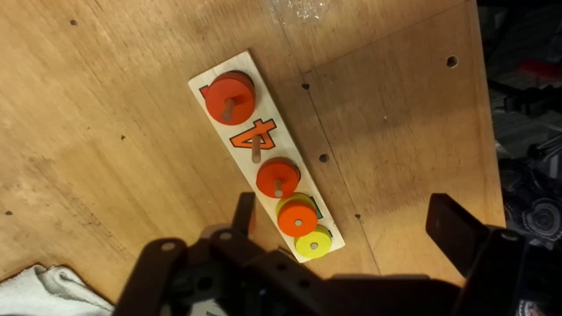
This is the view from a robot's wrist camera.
Prompt: Looking at the wooden peg board, how wide is it in metres? Answer in JSON.
Response: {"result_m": 0.056}

Prompt: How far would I have to move to get from the wooden peg board near <287, 145> to the yellow block near <313, 242> in a straight line in metres? Answer in JSON.
Response: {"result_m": 0.104}

Prompt: The yellow block near <313, 242> and the bare peg: which one is nearer to the camera? Answer in JSON.
Response: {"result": "bare peg"}

